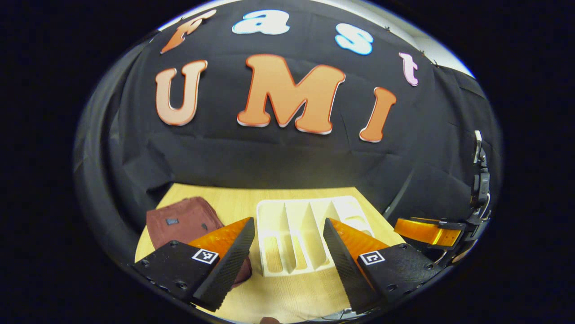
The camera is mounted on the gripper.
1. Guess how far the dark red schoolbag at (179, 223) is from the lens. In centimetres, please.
Estimated at 34.9 cm.
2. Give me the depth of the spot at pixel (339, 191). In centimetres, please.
It's 71.6 cm away.
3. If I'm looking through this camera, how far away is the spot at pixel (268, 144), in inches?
It's roughly 21.4 in from the lens.
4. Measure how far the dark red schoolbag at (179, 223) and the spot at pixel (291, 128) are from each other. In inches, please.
Approximately 22.1 in.
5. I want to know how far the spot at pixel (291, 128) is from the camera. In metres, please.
0.513 m, roughly.
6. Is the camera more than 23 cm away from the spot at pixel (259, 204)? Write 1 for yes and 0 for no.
1
